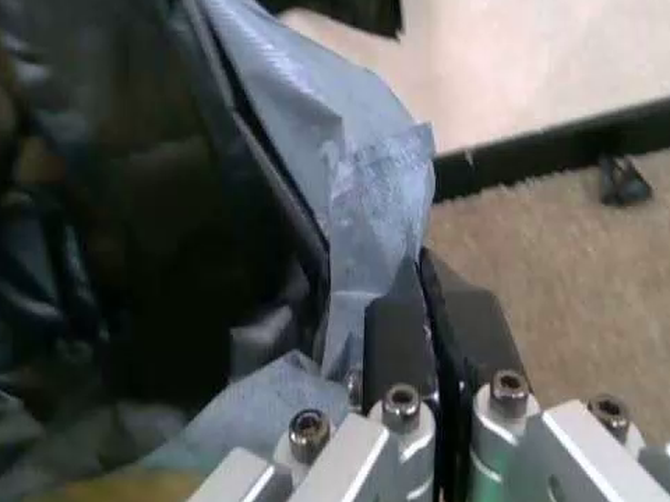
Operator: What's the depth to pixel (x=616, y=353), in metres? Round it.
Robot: about 0.40 m
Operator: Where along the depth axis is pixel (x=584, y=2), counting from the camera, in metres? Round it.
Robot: about 0.41 m
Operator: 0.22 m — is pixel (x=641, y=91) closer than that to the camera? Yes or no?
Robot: no
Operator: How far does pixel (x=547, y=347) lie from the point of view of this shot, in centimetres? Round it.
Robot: about 43 cm
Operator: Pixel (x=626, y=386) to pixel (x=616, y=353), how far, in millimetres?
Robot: about 27 mm
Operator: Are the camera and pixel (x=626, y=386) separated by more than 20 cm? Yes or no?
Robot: yes
